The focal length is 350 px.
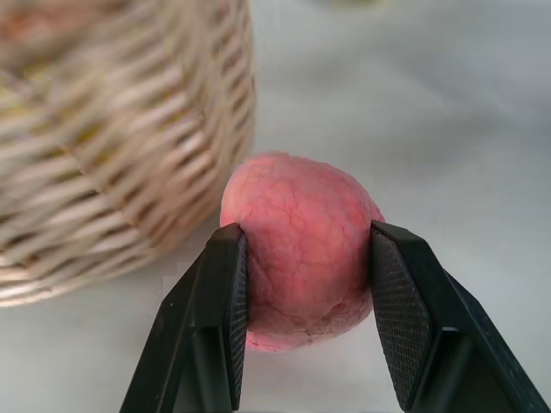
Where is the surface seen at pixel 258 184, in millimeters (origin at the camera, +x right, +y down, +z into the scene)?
(-5, -6, 95)

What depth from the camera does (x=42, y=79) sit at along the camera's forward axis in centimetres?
7.9

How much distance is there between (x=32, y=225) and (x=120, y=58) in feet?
0.20

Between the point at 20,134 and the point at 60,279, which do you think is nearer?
the point at 20,134

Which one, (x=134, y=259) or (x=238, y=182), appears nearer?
(x=238, y=182)

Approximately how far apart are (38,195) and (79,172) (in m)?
0.01

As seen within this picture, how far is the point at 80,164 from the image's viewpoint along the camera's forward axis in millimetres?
99

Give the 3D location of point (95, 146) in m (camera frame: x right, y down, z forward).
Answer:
(-0.051, -0.017, 0.098)

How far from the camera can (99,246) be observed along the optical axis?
0.13 metres

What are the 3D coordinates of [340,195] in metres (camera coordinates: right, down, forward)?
(0.018, -0.003, 0.093)

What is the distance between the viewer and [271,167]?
0.10 meters

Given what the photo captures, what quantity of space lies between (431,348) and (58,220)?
0.368ft

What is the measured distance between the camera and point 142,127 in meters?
0.10

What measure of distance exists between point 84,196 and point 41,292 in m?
0.06

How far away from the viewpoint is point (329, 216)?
87mm

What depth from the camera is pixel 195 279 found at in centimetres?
7.2

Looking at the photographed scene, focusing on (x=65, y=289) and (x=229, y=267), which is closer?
(x=229, y=267)

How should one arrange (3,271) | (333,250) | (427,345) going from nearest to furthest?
(427,345)
(333,250)
(3,271)

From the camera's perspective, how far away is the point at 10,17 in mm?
73

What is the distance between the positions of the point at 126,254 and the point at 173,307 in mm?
80

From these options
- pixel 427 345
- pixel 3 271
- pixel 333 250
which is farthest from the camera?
pixel 3 271

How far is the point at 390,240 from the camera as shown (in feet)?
0.26

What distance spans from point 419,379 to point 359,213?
0.04 metres
